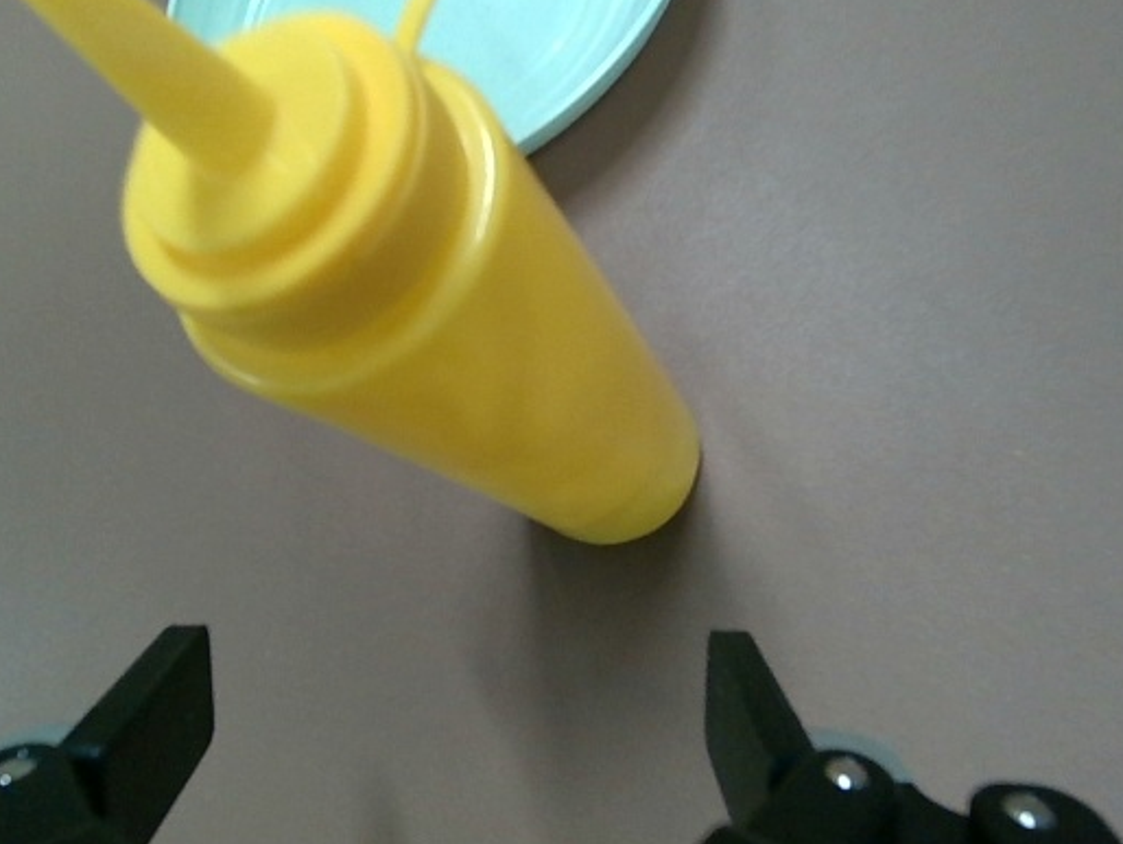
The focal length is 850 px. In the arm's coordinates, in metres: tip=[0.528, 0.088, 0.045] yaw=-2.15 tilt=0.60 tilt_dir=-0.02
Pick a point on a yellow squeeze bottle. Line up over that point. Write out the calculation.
Yellow squeeze bottle: pixel (350, 239)
Going straight down, the gripper lands at: (549, 656)
Offset right in the picture ≈ 0.029 m (measured in the arm's xy plane; from this camera angle, the point appears left of the landing spot)
Offset up in the picture ≈ 0.034 m
Picture right, in the arm's axes = (cos(yaw), sin(yaw)) = (cos(-2.15), sin(-2.15)) = (-0.547, -0.837)
Picture up, in the arm's axes = (-sin(yaw), cos(yaw)) = (0.837, -0.547)
Move = offset right * picture right + offset up * picture up = 0.029 * (-0.547, -0.837) + 0.034 * (0.837, -0.547) = (0.013, -0.043) m
New position = tip + move = (0.528, 0.088) + (0.013, -0.043) = (0.541, 0.045) m
Distance to move = sqrt(0.013^2 + (-0.043)^2) = 0.045 m
Lined up before the move (within 0.02 m)? 0.045 >= 0.02, so no
